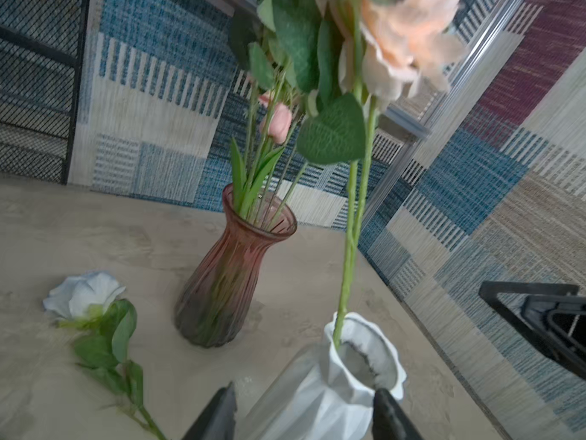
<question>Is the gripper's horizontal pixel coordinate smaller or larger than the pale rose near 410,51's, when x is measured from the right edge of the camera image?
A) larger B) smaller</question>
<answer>A</answer>
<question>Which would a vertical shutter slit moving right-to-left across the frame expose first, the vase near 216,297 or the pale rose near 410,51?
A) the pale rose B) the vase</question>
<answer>A</answer>
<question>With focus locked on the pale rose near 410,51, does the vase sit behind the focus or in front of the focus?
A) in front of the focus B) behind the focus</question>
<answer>B</answer>
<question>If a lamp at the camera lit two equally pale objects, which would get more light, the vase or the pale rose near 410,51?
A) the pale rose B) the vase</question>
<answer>A</answer>
